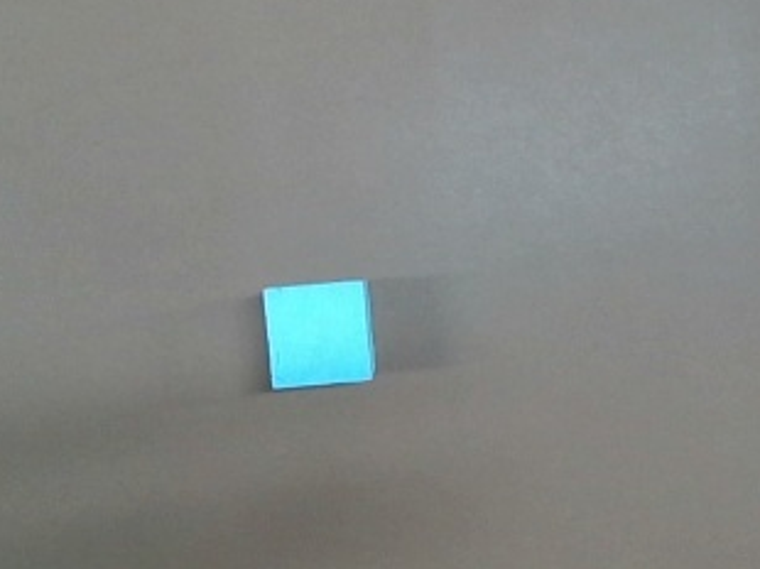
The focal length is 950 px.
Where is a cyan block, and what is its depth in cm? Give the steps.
Position in the image: (319, 324)
Edges: (269, 339), (372, 330)
Apparent span = √((372 − 269)² + (339 − 330)²) = 103 px
Real span ≈ 6.0 cm
Distance from the camera = focal length × real span / apparent span = 950 × 6.0 / 103 = 55.3 cm
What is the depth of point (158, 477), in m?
0.61
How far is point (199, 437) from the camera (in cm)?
61.1
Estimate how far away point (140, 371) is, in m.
0.61
